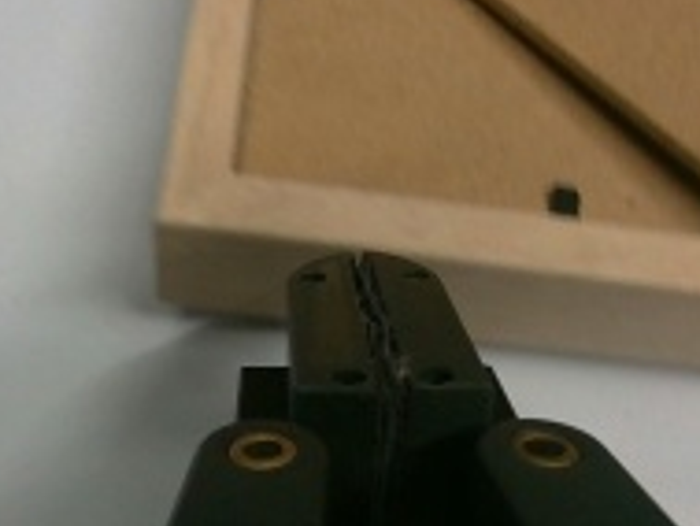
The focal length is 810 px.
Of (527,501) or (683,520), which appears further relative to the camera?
(683,520)

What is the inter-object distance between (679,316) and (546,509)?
2.16 inches

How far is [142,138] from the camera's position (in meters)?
0.141

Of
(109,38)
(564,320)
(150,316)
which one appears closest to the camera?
(564,320)

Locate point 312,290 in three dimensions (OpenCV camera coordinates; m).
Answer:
(-0.004, 0.003, 0.086)

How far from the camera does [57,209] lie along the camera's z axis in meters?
0.131

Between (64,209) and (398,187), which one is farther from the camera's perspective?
(64,209)

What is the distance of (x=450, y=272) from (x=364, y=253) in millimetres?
12

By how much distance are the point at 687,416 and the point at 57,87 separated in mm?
122

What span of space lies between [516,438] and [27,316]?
82 millimetres

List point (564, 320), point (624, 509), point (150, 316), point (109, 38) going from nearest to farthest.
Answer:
point (624, 509) < point (564, 320) < point (150, 316) < point (109, 38)

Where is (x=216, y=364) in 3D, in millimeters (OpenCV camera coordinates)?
(-21, 16, 123)

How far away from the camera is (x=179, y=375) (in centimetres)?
12.1

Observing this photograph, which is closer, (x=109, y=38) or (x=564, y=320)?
(x=564, y=320)

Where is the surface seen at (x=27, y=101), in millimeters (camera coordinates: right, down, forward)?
(-58, -29, 141)

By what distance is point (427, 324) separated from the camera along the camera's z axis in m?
0.080

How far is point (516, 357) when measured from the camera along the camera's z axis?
12.4cm

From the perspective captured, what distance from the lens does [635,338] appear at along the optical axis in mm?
115

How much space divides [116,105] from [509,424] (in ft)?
0.330

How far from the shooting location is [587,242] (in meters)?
0.100

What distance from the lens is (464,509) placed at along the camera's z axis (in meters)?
0.073

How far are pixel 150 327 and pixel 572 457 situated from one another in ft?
0.245

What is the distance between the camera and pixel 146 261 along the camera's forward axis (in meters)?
0.130
